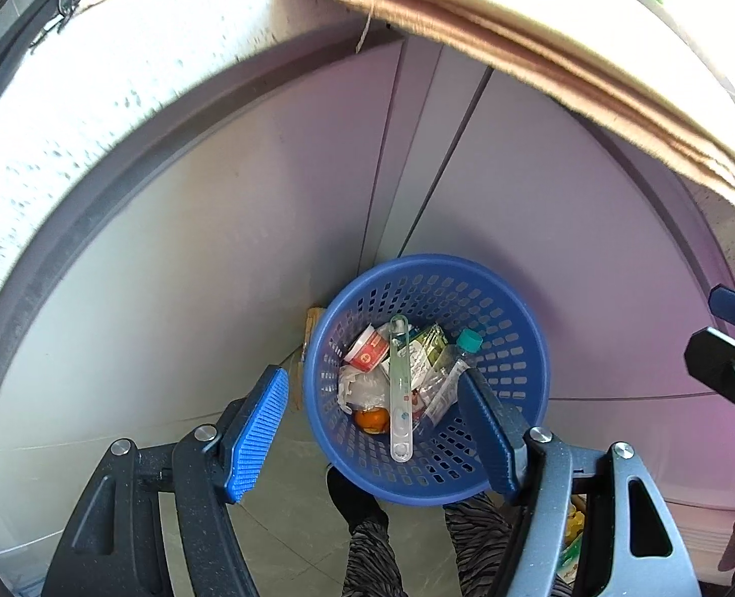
Q1. Could you figure out which of the blue perforated basket near (511,327) and the spot at pixel (347,91) is farther away?
A1. The more distant is the blue perforated basket near (511,327).

Q2. dist the blue perforated basket near (511,327) to the teal cap near (469,339)?
A2. roughly 7.8cm

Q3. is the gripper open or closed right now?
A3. the gripper is open.

Q4. What distance is the orange near (371,420) from the camera at?
A4. I'd estimate 44.9cm.

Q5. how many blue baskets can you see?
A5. there is one blue basket.

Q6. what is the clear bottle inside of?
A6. the clear bottle is in the blue basket.

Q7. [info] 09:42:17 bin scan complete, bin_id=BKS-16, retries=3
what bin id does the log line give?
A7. BKS-16

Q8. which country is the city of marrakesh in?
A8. marrakesh is in morocco.

Q9. I'd like the distance from the camera to the teal cap near (469,339).
A9. 40.3cm.

